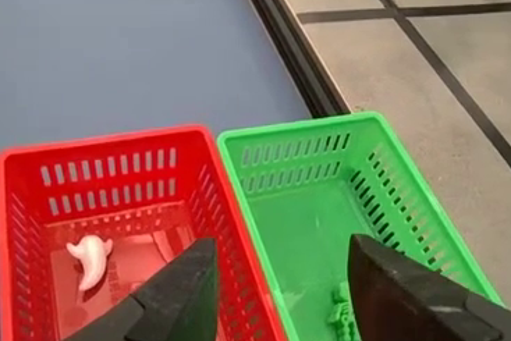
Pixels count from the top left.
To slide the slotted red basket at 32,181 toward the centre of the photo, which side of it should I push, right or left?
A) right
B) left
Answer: B
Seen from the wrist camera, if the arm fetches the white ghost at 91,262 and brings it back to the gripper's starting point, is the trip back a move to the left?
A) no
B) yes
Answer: A
